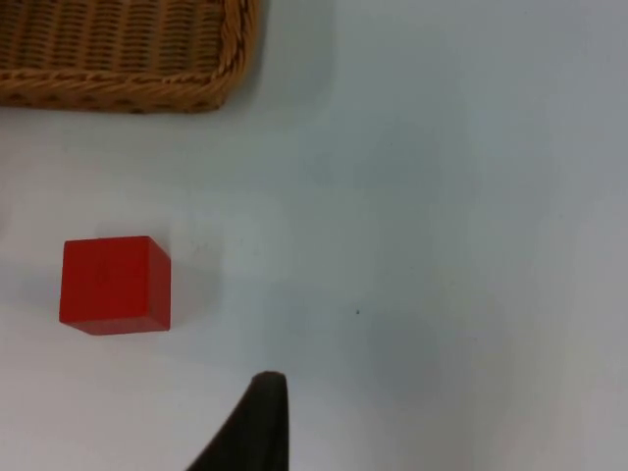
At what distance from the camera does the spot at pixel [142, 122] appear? 43.1 cm.
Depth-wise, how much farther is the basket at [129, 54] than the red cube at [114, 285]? 9.8 cm.
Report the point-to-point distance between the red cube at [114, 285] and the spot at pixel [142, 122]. 14.5 cm.
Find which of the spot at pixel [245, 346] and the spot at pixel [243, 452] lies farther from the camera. The spot at pixel [245, 346].
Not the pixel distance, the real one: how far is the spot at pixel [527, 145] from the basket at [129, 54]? 29.1 cm.
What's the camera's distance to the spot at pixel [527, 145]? 41.6 cm.
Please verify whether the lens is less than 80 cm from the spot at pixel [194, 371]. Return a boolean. True
